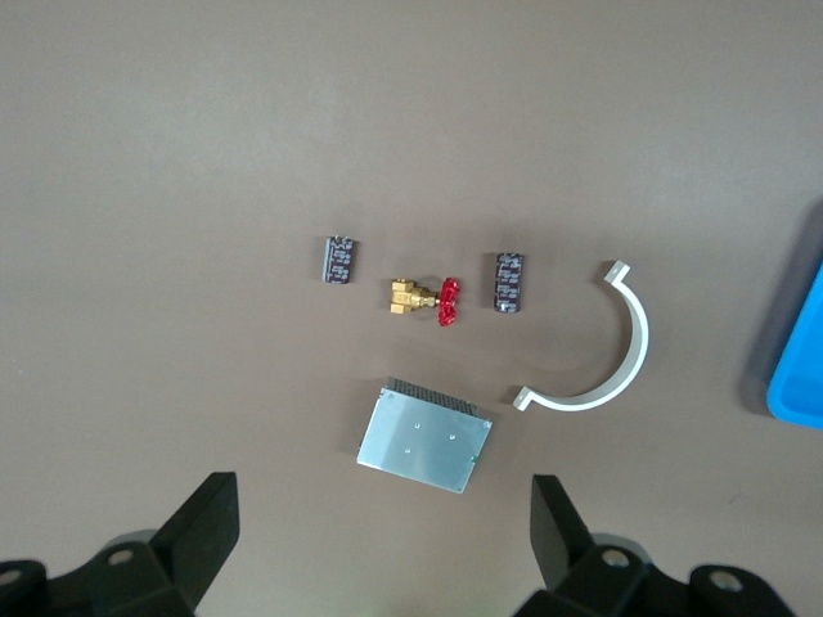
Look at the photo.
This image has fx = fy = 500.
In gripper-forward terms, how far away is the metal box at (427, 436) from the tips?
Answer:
Roughly 38.9 centimetres.
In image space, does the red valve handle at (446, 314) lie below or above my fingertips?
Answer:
In the image, the red valve handle at (446, 314) is above the fingertips.
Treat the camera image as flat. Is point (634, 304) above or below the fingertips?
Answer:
In the camera image, point (634, 304) is above the fingertips.
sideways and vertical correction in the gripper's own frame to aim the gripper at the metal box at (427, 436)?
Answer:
The alignment correction needed for the metal box at (427, 436) in the end effector's frame is 2.3 centimetres to the right and 11.0 centimetres down.
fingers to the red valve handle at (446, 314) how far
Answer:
Looks like 36.6 centimetres.
